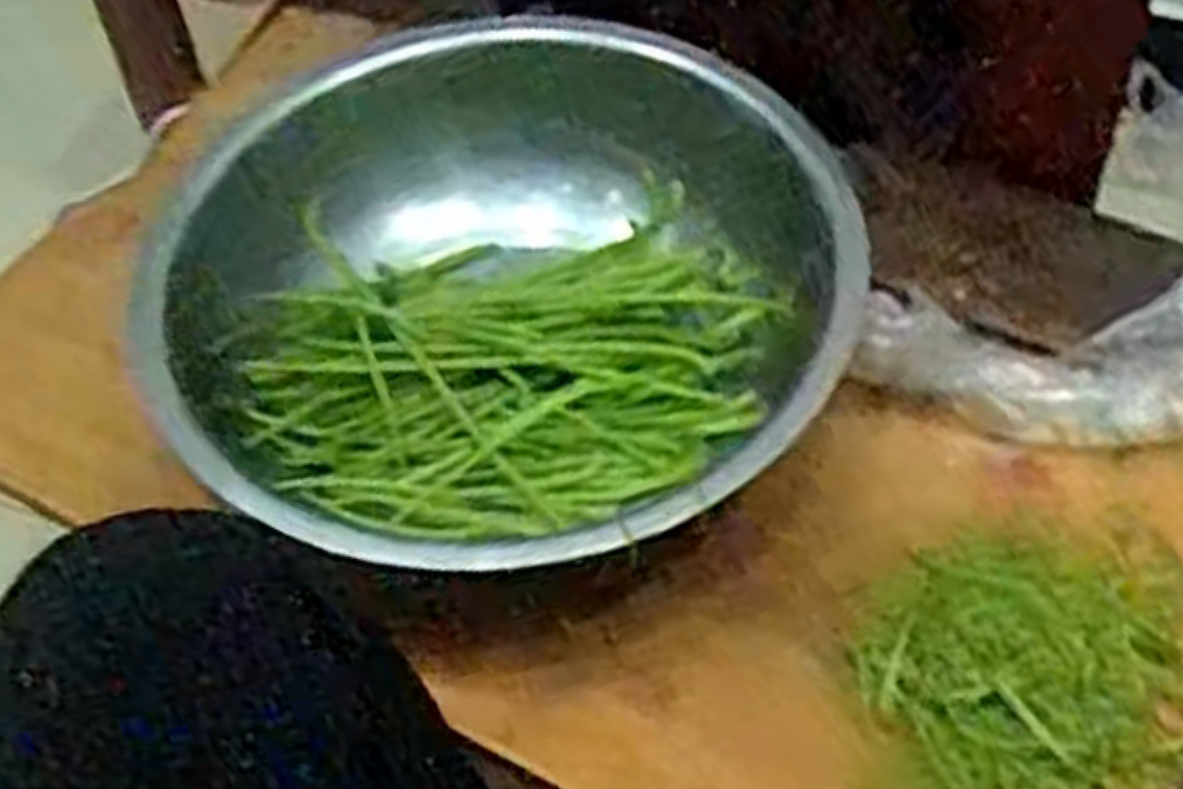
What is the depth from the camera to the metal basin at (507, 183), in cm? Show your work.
Opposite edges: (127, 293), (868, 293)
Real size across the view ≈ 37.0 cm
Size in the image = 868 - 127 = 741 px
Focal length ≈ 1560 px
Distance = focal length * real size / size in the image = 1560 * 37.0 / 741 = 77.9 cm
